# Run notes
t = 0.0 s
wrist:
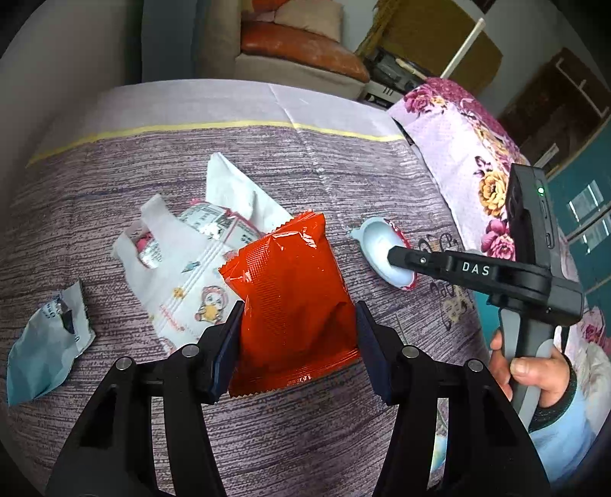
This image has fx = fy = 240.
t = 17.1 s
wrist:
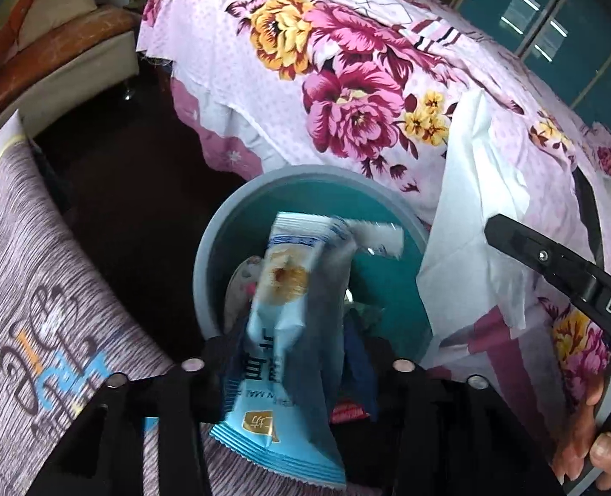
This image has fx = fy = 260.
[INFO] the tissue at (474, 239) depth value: 12.1 centimetres.
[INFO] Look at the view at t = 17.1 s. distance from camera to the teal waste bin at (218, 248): 21.1 centimetres.
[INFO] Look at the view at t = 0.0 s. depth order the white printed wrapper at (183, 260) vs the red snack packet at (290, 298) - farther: The white printed wrapper.
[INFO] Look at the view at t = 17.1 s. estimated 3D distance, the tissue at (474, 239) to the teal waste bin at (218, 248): 18.7 centimetres.
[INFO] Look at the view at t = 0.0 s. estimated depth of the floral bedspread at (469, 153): 48.1 centimetres.
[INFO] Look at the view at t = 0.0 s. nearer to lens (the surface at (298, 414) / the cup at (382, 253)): The surface at (298, 414).
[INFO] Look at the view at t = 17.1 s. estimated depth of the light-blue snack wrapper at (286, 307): 10.3 centimetres.
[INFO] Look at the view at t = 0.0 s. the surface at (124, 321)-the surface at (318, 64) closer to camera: The surface at (124, 321).
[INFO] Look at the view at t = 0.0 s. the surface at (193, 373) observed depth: 6.4 centimetres.
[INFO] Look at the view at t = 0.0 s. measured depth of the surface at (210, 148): 22.0 centimetres.
